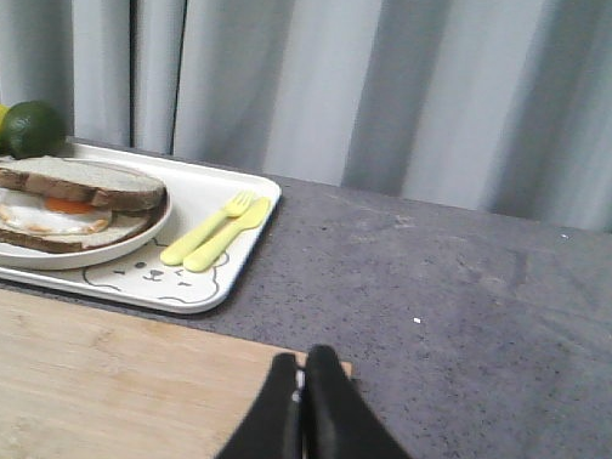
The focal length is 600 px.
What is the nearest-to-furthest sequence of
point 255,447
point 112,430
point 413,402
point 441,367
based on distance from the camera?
1. point 255,447
2. point 112,430
3. point 413,402
4. point 441,367

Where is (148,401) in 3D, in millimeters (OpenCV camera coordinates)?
(-97, 106, 369)

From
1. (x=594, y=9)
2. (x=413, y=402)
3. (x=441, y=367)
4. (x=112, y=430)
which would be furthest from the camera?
(x=594, y=9)

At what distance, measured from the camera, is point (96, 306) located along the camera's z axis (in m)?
0.469

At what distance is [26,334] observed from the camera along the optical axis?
409mm

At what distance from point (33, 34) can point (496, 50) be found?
0.553 meters

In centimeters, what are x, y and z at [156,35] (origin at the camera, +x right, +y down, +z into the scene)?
(-17.3, -22.3, 69.1)

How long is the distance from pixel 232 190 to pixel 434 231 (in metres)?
0.229

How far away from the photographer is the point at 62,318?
42.8cm

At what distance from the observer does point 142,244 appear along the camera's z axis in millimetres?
532

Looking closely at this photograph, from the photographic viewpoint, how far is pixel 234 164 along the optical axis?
79.5cm

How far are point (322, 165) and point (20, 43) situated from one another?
1.308ft

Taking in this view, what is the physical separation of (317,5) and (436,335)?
0.406 m

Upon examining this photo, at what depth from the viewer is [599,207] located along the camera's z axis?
2.318 ft

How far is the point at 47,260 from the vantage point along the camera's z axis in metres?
0.479

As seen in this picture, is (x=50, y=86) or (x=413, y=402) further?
(x=50, y=86)

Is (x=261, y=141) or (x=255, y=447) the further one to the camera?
(x=261, y=141)

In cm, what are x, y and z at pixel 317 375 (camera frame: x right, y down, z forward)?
(0.2, 2.4, 10.0)

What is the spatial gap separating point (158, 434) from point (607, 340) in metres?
0.378

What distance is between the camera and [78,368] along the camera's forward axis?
0.386 metres

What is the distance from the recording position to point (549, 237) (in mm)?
674

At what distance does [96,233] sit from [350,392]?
0.469m

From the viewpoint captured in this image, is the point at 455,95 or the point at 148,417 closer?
the point at 148,417
